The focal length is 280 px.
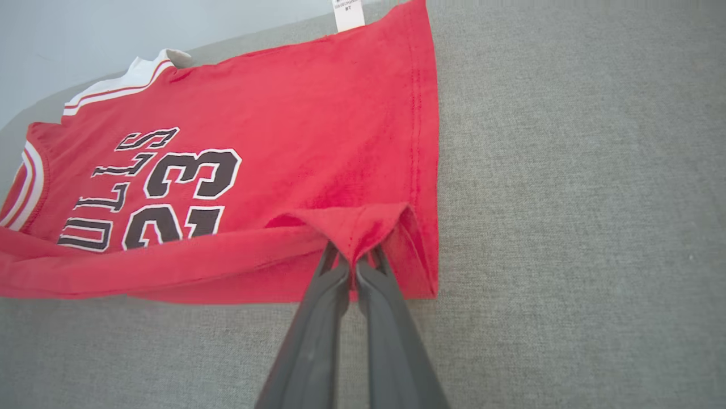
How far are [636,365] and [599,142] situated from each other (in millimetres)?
120

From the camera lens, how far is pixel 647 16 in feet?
0.66

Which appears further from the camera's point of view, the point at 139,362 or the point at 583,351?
the point at 139,362

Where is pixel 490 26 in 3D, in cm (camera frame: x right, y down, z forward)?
(10.8, -17.0, 23.0)

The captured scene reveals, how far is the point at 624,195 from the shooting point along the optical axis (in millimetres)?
142

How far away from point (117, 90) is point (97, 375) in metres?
0.32

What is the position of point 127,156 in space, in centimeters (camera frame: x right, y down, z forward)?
(-21.8, -6.4, 24.9)

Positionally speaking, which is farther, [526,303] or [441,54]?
[441,54]

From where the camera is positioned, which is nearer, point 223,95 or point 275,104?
point 275,104

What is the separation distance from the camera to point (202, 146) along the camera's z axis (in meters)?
0.23

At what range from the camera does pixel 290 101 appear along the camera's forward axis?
0.761 ft

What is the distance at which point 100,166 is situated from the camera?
0.833ft

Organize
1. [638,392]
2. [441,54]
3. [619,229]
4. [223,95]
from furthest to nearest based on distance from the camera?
[223,95], [441,54], [619,229], [638,392]

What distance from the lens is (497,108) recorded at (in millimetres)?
183

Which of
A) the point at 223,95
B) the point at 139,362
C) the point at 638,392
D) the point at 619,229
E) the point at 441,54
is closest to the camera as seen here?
the point at 638,392

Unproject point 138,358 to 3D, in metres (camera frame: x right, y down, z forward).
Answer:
(-0.140, 0.082, 0.166)

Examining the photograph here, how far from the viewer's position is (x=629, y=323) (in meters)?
0.12

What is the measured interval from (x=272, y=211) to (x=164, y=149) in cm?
14.4

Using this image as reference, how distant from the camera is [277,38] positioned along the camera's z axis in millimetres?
306

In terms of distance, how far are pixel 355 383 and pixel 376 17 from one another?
1.082 feet

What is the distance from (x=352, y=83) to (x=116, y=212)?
0.22 metres

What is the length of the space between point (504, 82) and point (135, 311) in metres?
0.30

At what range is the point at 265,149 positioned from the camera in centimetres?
21.2
